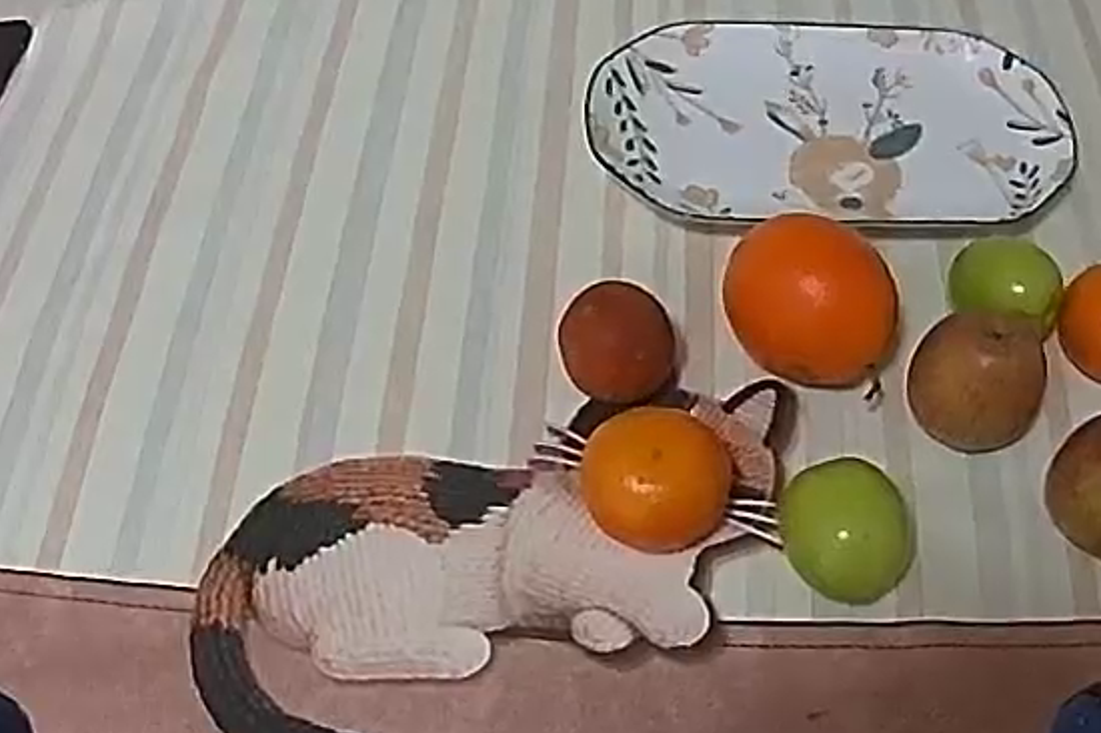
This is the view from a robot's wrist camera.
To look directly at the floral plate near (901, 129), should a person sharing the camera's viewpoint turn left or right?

right

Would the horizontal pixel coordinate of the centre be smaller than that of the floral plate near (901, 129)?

yes

